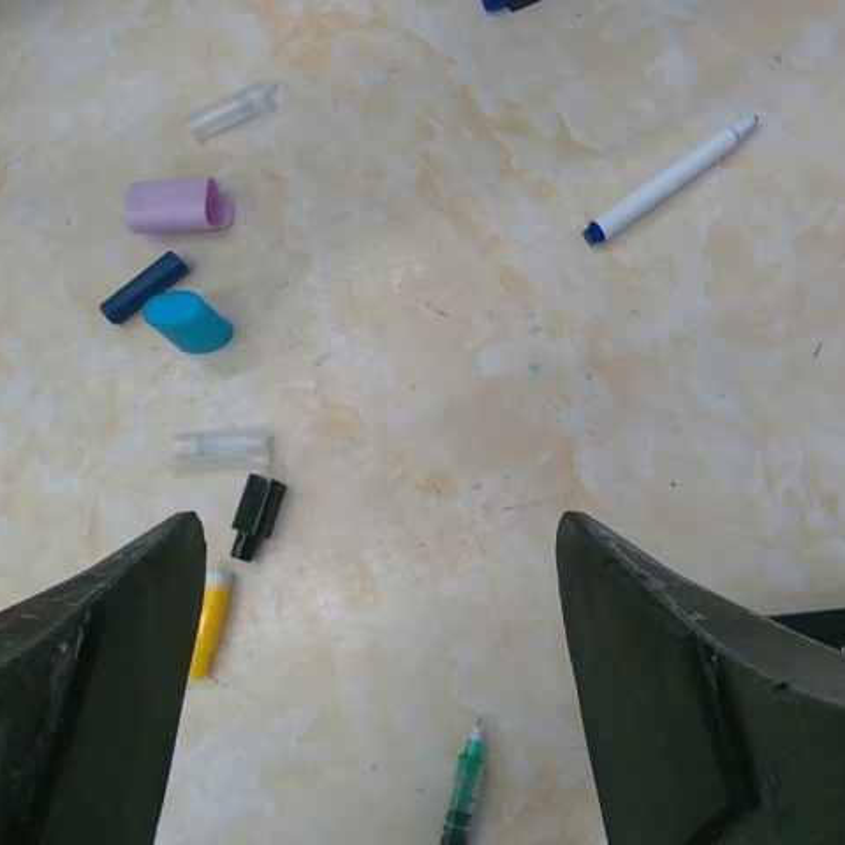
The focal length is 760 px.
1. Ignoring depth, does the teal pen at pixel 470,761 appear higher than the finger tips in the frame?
no
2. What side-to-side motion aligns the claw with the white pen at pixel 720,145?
right 13.3 centimeters
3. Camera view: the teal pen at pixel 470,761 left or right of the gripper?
right
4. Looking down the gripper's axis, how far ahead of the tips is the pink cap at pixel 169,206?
approximately 20.3 centimeters
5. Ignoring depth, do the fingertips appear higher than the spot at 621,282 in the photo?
no
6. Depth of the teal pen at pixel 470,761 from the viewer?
approximately 26.2 centimeters
